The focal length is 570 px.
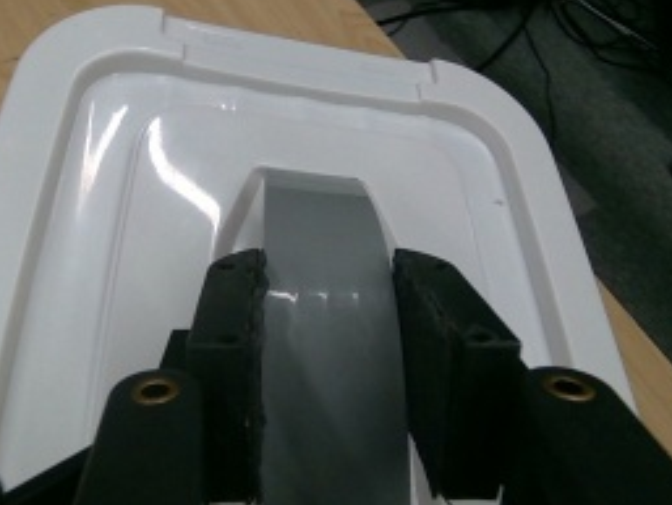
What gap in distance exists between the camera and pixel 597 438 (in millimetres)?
66

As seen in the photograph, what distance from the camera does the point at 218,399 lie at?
0.245ft

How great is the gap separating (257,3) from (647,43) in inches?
61.38

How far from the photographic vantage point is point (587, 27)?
1639 millimetres

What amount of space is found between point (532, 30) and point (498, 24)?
0.099 metres

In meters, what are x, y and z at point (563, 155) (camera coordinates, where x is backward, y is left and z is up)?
(-1.369, -0.520, 0.223)

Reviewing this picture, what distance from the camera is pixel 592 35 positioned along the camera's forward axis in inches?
64.27

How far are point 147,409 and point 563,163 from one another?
1.415 m

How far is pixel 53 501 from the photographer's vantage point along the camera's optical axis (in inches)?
2.42

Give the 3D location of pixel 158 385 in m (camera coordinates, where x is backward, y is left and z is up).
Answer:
(-0.070, 0.023, -0.017)

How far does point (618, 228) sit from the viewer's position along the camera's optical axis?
1.301 meters

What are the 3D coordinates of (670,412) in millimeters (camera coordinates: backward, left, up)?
(-329, -182, -88)

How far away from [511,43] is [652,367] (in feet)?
4.421

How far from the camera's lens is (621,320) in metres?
0.347

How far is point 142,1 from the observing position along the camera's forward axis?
1.191 feet

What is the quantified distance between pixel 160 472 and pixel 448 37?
1544mm

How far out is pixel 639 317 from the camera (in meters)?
1.199
